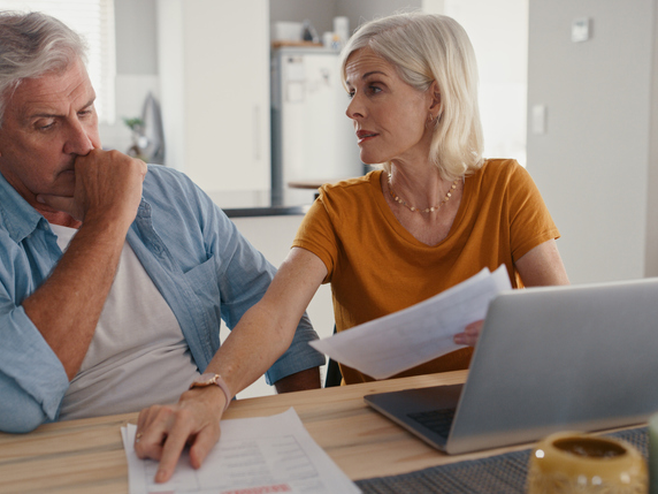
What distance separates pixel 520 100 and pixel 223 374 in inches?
246

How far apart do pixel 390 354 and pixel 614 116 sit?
258 centimetres

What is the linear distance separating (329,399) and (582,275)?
8.53ft

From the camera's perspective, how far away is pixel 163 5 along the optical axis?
16.3ft

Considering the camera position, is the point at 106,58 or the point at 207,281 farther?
the point at 106,58

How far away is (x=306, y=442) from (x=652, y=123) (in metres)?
2.58

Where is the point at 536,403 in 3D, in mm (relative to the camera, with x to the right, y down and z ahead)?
(224, 169, 743)

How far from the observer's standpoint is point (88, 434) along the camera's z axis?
80cm

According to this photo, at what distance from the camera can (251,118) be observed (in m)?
4.78

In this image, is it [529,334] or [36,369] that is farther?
[36,369]

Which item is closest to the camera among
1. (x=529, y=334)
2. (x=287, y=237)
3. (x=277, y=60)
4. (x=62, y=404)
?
(x=529, y=334)

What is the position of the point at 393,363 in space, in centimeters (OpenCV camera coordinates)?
(8, 14, 82)

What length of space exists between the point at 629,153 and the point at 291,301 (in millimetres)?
2298

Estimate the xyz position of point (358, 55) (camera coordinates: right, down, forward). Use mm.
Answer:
(57, -374, 1340)

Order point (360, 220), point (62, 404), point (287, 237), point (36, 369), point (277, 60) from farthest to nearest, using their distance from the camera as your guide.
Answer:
point (277, 60) → point (287, 237) → point (360, 220) → point (62, 404) → point (36, 369)

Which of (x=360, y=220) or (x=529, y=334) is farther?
(x=360, y=220)

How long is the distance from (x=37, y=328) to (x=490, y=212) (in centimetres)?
82

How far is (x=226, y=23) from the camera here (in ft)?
15.1

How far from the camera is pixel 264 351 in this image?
40.4 inches

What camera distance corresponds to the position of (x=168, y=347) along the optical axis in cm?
120

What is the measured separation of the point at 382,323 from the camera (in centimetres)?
71

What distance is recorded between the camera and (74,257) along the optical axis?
3.33ft

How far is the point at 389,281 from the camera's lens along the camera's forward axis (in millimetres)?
1302
